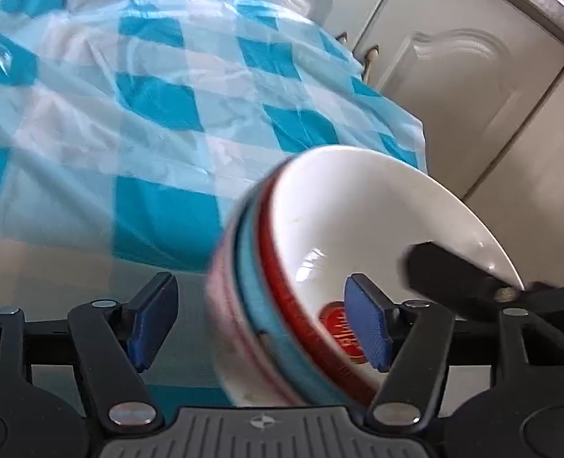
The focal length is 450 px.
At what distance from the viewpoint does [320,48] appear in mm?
453

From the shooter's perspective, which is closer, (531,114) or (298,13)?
(298,13)

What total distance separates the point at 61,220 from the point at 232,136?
12.9 cm

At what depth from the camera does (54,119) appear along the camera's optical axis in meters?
0.21

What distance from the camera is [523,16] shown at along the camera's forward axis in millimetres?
551

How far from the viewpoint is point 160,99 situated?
10.45 inches

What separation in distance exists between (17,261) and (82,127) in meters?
0.09

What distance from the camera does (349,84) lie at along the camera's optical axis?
15.56 inches

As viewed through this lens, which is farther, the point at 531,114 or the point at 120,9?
the point at 531,114

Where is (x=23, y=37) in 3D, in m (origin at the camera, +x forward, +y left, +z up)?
(0.238, 0.168, 0.119)

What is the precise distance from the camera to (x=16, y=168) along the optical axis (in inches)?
7.07

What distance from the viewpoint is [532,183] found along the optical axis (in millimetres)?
709

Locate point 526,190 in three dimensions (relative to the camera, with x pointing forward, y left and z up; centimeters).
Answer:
(72.2, -43.8, 5.7)

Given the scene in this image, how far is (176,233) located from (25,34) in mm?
179

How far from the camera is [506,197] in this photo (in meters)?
0.76

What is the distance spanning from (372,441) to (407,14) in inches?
22.64

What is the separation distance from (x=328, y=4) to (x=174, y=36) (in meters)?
0.25

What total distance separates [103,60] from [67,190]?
0.401ft

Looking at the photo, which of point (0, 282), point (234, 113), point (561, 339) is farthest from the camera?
point (234, 113)

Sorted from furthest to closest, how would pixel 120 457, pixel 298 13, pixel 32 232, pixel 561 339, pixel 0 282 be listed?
1. pixel 298 13
2. pixel 32 232
3. pixel 0 282
4. pixel 561 339
5. pixel 120 457

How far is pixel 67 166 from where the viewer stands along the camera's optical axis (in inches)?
7.68

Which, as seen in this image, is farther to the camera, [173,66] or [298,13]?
[298,13]

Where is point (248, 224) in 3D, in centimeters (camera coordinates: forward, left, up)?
(12.9, 1.0, 0.1)
